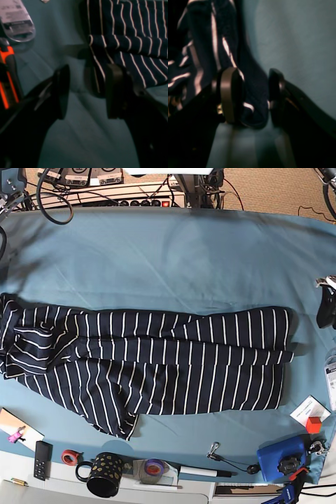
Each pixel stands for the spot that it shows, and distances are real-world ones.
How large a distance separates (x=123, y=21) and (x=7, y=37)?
22.9 centimetres

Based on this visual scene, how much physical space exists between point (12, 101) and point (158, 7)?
16.29 inches

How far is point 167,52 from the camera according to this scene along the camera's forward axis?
27.0 cm

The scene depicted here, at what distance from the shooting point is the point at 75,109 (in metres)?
0.209

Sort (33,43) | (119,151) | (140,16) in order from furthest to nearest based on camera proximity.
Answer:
(140,16)
(33,43)
(119,151)

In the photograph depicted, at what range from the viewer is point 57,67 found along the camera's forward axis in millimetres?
226

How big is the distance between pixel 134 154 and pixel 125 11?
298 mm

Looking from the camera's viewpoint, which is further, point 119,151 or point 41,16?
point 41,16

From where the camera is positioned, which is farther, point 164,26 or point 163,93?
point 164,26

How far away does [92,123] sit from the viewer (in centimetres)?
20.6

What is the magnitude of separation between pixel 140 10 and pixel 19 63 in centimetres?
30.3

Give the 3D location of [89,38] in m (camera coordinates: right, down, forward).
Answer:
(0.012, -0.087, 0.241)

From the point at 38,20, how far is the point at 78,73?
134mm

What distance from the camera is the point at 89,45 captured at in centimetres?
24.5

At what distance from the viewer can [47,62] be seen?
8.99 inches

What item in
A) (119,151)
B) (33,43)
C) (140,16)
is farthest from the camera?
(140,16)

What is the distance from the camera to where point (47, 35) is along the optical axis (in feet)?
0.811

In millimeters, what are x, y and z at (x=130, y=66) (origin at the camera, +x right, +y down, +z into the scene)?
(92, -35, 245)

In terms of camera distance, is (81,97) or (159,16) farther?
(159,16)

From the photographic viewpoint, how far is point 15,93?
18.8cm

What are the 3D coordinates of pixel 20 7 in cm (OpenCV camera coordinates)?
(-11.4, -13.8, 23.6)

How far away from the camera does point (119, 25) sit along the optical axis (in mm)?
265

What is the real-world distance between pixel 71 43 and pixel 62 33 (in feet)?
0.094
